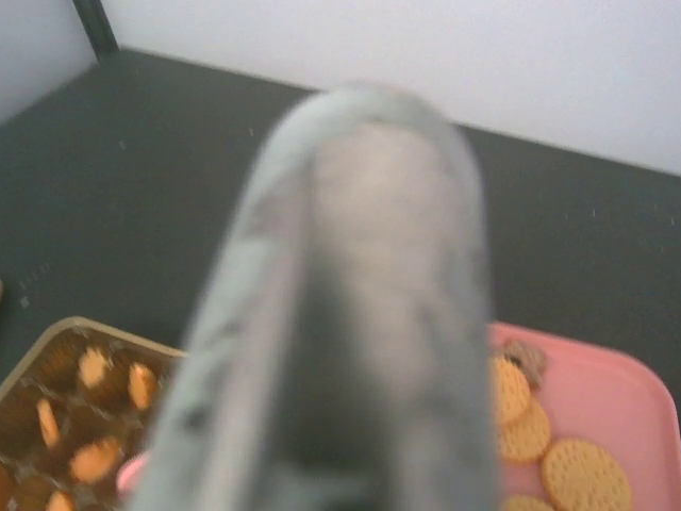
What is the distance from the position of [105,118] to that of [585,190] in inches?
21.98

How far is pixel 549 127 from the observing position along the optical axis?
0.527m

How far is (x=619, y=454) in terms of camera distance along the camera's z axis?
295 millimetres

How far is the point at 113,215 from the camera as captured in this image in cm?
44.9

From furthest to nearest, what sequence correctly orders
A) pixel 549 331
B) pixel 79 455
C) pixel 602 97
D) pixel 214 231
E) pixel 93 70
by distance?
pixel 93 70, pixel 602 97, pixel 214 231, pixel 549 331, pixel 79 455

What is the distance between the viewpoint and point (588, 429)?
1.001ft

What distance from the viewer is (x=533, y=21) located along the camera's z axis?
0.458m

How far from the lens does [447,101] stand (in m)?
0.560

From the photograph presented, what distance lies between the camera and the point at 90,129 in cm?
55.3

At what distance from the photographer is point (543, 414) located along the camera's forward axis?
0.982 ft

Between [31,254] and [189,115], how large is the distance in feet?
0.831

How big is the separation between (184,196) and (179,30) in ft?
1.141

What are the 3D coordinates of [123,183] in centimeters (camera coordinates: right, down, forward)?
(-23.4, -7.8, 48.1)

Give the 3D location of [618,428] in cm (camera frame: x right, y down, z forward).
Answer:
(17.8, 11.1, 30.5)

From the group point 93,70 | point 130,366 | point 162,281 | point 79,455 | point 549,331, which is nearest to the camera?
point 79,455

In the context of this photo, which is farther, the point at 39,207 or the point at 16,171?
the point at 16,171

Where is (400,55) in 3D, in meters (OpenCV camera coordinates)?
(0.070, -0.233, 0.544)

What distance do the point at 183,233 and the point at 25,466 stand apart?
23.6cm

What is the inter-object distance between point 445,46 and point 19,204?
1.609ft

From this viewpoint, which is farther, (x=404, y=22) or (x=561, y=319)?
(x=404, y=22)

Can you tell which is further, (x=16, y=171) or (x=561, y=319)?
(x=16, y=171)

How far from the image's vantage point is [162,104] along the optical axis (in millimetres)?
584

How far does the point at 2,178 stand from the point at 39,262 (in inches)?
6.49
